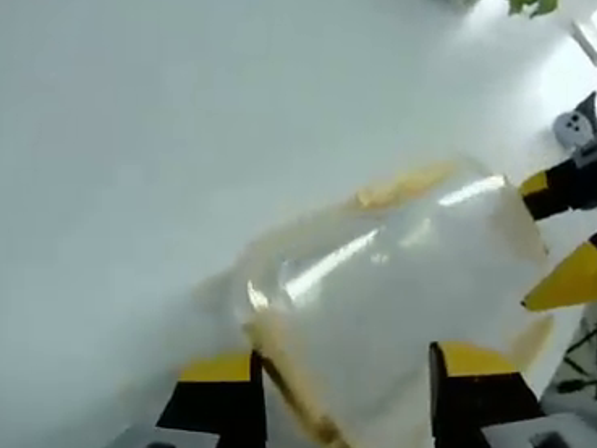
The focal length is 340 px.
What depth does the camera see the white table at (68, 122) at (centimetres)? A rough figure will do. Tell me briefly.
Estimated at 17 cm.
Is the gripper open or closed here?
The gripper is open, with its fingers spread apart.
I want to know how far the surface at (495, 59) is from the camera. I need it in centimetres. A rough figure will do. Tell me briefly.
The depth is 44 cm.
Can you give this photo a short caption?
Shiny clear item on a white surface
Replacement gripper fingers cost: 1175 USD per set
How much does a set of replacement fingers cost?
1175 USD
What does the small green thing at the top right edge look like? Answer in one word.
Leaf
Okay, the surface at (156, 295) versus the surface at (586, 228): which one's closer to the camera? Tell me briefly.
The surface at (156, 295) is closer.
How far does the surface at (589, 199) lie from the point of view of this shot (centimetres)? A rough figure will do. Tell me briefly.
Around 16 cm.
